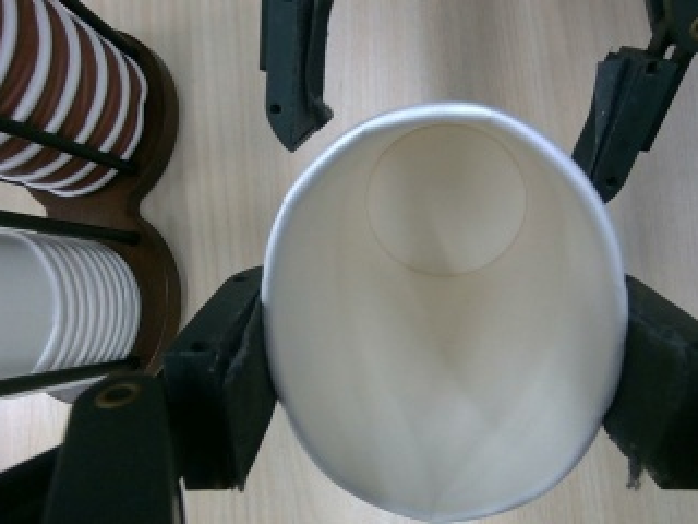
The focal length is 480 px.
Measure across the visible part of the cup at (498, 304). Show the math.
True span ≈ 5.9 cm
Endpoints: (268, 336), (624, 288)
Span in pixels = √((624 - 268)² + (336 - 288)²) = 359 px
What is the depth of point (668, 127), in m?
0.198
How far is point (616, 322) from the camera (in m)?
0.077
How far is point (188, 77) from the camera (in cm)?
26.1
